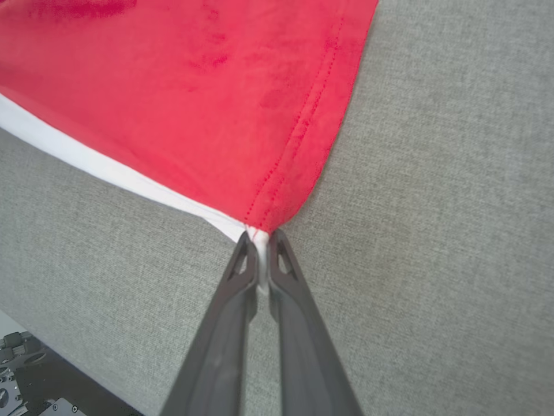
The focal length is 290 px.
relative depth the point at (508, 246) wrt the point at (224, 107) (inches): -1.3
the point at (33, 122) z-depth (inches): 6.2
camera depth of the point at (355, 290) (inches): 4.5
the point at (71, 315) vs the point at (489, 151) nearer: point at (489, 151)
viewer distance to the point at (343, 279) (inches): 4.6
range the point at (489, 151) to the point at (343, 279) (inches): 3.0
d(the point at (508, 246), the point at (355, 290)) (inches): 2.3
